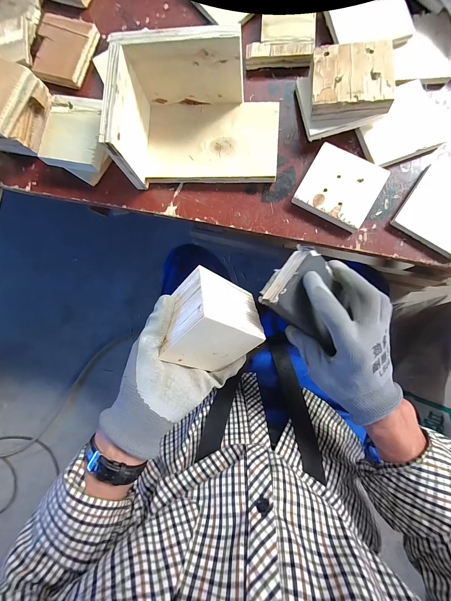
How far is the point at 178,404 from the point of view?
274 millimetres

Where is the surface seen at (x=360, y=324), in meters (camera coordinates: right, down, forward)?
(0.139, 0.025, 0.256)

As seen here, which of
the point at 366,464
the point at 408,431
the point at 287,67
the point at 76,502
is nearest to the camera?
the point at 76,502

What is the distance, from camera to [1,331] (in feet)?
3.30

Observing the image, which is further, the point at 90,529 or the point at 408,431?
the point at 408,431

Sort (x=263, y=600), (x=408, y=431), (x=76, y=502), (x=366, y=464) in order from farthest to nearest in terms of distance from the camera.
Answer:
1. (x=366, y=464)
2. (x=408, y=431)
3. (x=76, y=502)
4. (x=263, y=600)

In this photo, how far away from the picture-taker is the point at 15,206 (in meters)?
0.98

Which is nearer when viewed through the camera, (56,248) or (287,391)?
(287,391)

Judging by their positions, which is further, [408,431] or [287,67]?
[287,67]

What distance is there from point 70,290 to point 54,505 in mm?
981

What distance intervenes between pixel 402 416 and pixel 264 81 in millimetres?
459

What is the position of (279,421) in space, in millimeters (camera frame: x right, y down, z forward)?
(75, 168, 346)

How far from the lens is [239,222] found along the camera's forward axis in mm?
337

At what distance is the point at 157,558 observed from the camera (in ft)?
0.66

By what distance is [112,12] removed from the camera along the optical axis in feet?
1.23

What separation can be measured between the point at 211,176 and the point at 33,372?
43.75 inches

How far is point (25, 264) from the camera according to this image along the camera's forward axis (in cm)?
101.6

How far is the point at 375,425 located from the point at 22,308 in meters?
1.25

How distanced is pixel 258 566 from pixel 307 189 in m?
0.38

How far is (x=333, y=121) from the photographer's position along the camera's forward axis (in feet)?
1.01

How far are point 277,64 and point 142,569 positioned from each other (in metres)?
0.56

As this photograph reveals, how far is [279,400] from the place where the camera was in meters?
0.38

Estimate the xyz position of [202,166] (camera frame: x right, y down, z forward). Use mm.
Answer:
(-31, -177, 330)
